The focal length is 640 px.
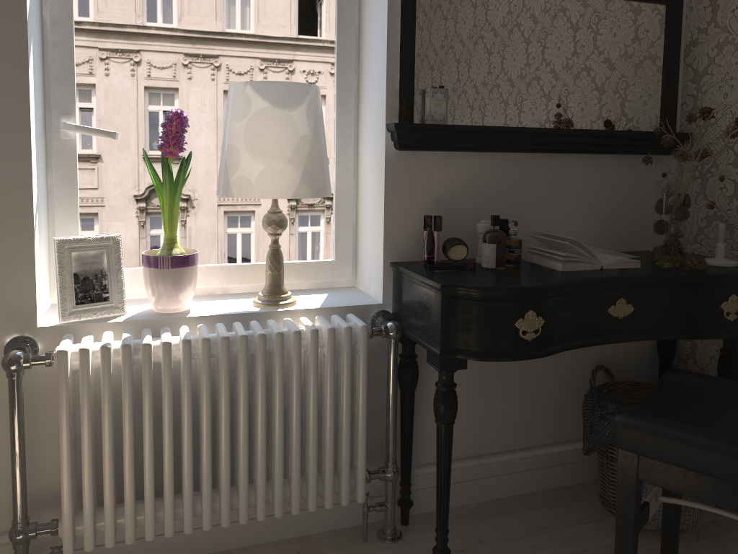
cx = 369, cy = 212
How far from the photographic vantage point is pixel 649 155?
2244mm

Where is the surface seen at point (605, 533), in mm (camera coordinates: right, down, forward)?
(727, 986, 1958)

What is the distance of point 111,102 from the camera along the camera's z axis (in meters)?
1.88

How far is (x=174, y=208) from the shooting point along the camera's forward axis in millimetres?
1801

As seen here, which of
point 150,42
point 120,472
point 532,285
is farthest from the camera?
point 150,42

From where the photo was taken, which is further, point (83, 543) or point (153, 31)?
point (153, 31)

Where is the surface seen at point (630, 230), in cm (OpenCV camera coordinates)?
(92, 6, 225)

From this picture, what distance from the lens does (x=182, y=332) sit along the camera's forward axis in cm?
166

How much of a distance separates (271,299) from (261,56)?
2.51 feet

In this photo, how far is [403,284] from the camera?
1863 mm

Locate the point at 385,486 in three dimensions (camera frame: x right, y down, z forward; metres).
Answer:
(0.05, 0.82, 1.90)

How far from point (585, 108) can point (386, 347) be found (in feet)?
3.38

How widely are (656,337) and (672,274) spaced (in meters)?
0.19

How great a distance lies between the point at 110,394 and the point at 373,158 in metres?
1.00

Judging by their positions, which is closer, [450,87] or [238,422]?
[238,422]

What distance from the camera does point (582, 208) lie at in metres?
2.17

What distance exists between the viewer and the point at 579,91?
2117mm

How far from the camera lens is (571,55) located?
2.09m

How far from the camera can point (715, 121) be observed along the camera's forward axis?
213 centimetres

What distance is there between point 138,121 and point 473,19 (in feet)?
3.50

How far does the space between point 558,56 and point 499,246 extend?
2.28ft

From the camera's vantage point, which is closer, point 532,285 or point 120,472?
point 532,285

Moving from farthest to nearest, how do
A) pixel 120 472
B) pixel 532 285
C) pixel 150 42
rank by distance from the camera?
pixel 150 42 → pixel 120 472 → pixel 532 285
